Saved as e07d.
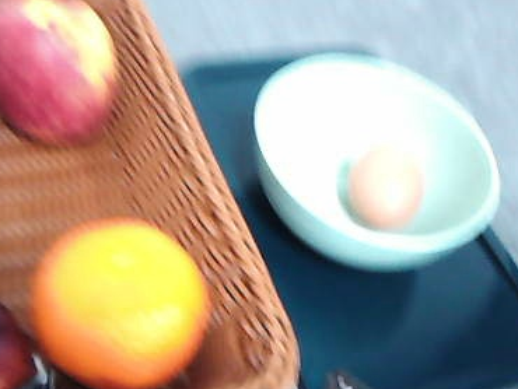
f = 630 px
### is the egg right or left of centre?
right

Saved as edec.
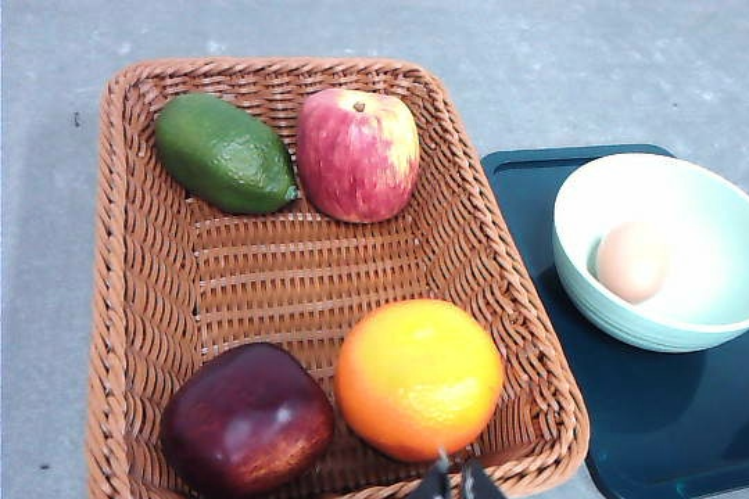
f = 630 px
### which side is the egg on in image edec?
right

